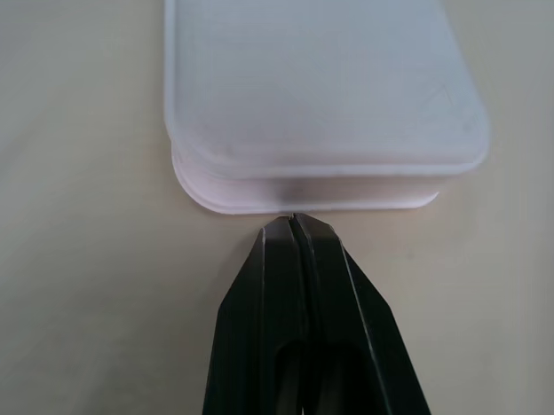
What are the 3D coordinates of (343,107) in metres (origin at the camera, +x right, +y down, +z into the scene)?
(0.017, -0.026, 0.090)

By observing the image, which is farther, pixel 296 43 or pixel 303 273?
pixel 296 43

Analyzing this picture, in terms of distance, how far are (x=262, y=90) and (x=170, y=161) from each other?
1.40 inches

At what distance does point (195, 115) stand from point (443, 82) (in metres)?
0.071

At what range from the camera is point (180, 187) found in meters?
0.101

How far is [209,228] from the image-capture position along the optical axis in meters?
0.098

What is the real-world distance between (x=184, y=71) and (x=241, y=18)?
0.026 meters

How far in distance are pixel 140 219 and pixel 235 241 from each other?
27 millimetres

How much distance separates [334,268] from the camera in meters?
0.067

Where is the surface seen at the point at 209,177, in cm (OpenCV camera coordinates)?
(-1.6, -0.7, 8.3)

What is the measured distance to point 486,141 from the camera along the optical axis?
0.309 feet

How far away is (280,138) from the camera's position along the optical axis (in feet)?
0.271

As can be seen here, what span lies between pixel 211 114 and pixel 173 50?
0.023 meters

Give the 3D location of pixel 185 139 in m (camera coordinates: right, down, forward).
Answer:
(-0.021, -0.015, 0.079)

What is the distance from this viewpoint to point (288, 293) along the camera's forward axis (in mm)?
62

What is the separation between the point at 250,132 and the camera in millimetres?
82

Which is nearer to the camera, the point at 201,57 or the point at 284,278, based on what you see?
the point at 284,278

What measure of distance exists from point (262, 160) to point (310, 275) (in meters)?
0.029

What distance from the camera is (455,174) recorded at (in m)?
0.092

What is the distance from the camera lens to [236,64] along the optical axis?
0.090 meters
